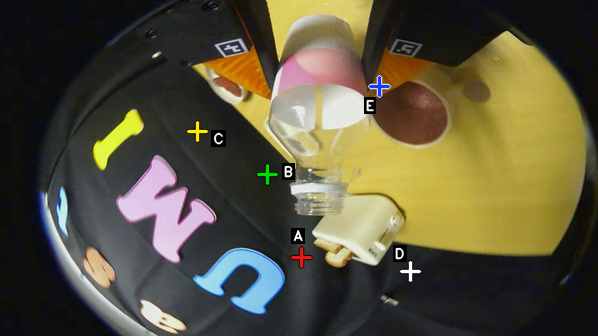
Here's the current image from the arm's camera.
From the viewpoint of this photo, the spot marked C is 64.4 centimeters away.
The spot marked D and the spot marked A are 63.3 centimeters apart.
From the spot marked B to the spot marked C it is 33.6 centimeters.
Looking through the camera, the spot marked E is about 11.6 centimeters away.
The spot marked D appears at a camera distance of 75.5 centimeters.
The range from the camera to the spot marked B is 71.4 centimeters.
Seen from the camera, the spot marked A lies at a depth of 69.9 centimeters.
